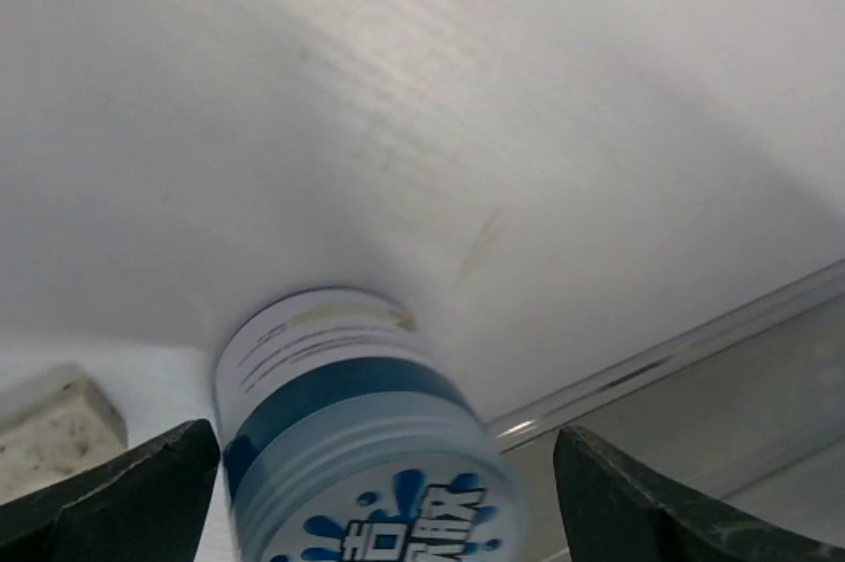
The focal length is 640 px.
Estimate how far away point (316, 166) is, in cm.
15.4
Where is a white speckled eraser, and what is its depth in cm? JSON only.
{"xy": [71, 432], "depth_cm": 16.5}
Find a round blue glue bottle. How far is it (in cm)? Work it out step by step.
Position in the image: (379, 514)
Edges: (228, 486), (497, 453)
Span in pixels = √((497 - 228)² + (486 - 453)²) = 271 px
True span ≈ 5.7 cm
Distance = focal length × true span / span in pixels = 640 × 5.7 / 271 = 13.5 cm
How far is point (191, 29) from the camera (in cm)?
13.1
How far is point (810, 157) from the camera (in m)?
0.203
